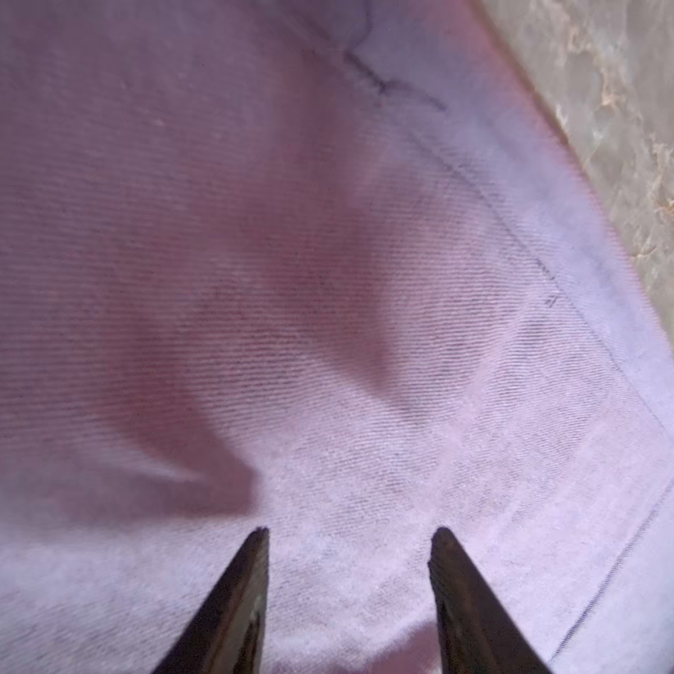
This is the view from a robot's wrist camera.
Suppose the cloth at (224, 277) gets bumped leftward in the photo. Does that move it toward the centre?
no
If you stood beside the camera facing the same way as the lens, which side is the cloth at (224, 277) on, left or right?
left
